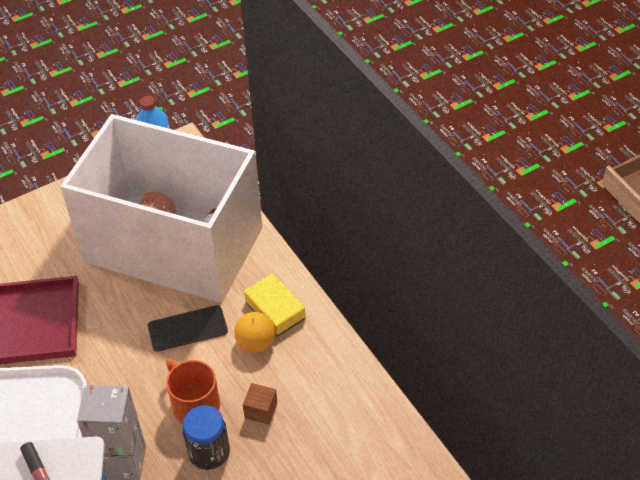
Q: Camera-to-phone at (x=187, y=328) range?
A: 2.09 m
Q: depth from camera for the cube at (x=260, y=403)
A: 1.93 m
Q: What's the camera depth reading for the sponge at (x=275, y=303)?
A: 2.08 m
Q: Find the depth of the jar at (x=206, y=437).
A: 1.83 m
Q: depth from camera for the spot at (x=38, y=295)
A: 2.15 m
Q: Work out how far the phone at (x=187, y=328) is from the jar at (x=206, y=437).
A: 0.31 m
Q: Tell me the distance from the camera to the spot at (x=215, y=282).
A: 2.09 m
